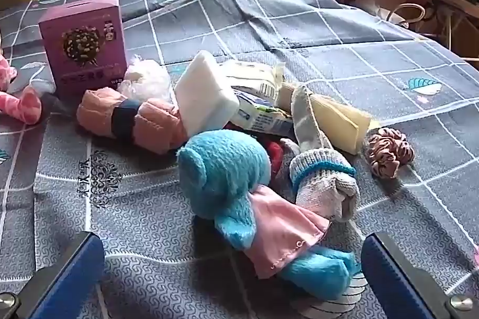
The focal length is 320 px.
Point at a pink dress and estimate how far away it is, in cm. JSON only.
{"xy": [290, 230], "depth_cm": 19.8}
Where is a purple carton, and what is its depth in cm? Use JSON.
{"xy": [80, 34], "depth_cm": 34.3}
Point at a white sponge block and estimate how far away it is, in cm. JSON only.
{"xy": [205, 98], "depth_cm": 28.2}
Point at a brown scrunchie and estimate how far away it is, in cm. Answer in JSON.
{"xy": [389, 149], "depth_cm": 27.5}
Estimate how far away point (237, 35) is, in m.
0.538
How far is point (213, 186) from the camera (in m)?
0.206
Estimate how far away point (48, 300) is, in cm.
6.8
